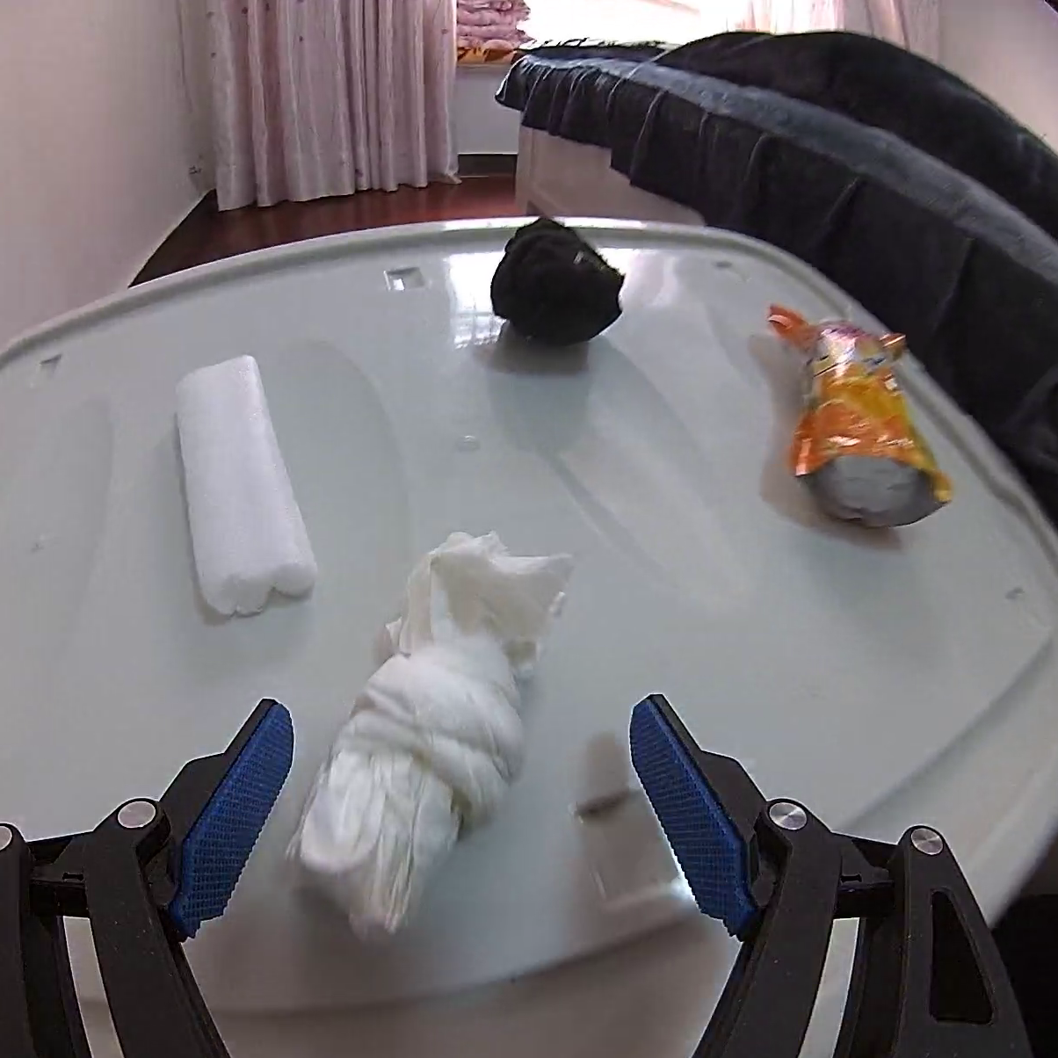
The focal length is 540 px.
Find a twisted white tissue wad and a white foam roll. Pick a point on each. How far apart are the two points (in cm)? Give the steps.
Twisted white tissue wad: pixel (435, 737), depth ~ 10.3 cm
White foam roll: pixel (241, 474), depth ~ 16.1 cm
Gap in the image plane ~ 9.2 cm
Depth gap = 16.1 - 10.3 = 5.8 cm
Straight-line distance = sqrt(gap in the image plane**2 + depth gap**2) = sqrt(9.2**2 + 5.8**2) = 10.9 cm
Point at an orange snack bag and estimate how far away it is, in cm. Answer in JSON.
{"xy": [856, 414], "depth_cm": 15.6}
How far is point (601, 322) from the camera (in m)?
0.192
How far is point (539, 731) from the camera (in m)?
0.128
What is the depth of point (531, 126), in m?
0.779
